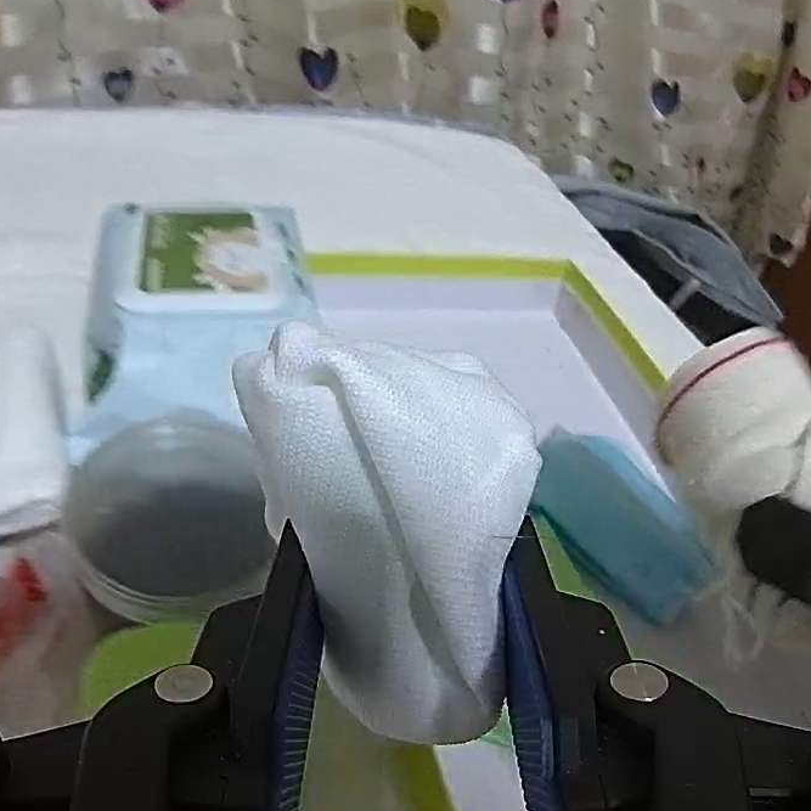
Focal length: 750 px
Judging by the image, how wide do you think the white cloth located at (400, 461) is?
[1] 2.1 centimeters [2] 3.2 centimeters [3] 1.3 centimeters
[2] 3.2 centimeters
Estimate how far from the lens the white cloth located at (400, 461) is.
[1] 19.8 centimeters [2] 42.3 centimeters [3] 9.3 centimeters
[3] 9.3 centimeters
